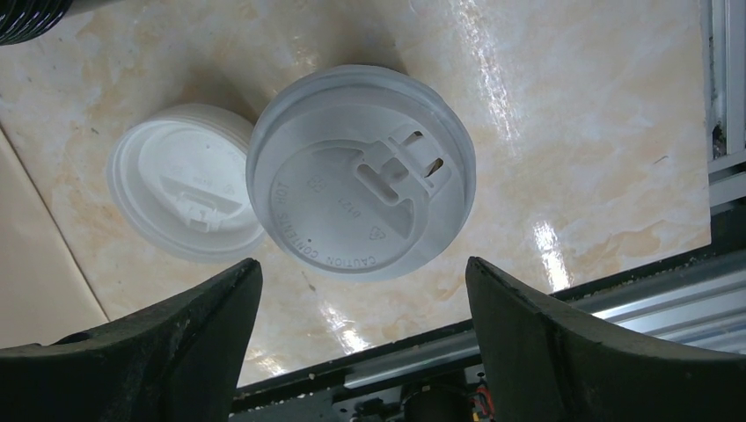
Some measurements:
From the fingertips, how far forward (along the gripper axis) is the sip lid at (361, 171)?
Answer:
Still 1.7 cm.
